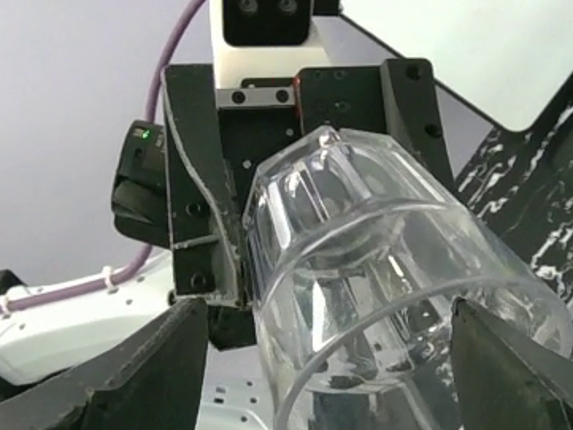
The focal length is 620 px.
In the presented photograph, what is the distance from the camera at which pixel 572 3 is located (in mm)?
647

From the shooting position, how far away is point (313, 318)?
0.140 m

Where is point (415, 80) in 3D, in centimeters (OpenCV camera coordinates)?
(5.8, -6.1, 27.7)

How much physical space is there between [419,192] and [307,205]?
3.1 centimetres

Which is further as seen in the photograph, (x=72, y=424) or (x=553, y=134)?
(x=553, y=134)

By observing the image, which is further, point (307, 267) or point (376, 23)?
point (376, 23)

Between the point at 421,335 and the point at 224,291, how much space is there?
7.5 cm

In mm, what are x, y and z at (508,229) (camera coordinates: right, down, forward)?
(239, 15, 652)

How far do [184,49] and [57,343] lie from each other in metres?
0.396

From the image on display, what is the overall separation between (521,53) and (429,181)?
0.558 metres

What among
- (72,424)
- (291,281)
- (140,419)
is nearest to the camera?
(72,424)

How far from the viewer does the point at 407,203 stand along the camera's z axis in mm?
156

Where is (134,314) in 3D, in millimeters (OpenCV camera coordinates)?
(-104, 69, 432)

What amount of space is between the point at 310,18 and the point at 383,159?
13.5 cm

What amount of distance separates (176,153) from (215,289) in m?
0.060

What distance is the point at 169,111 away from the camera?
25.4 centimetres

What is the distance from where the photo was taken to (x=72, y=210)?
78.7 centimetres

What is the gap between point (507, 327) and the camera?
0.114 m

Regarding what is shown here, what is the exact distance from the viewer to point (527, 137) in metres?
0.703

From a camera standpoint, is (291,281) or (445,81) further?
(445,81)

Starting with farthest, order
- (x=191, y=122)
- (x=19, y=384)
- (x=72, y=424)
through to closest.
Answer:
(x=19, y=384) > (x=191, y=122) > (x=72, y=424)

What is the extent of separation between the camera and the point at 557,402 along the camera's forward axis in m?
0.080

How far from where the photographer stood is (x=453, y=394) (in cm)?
17.1
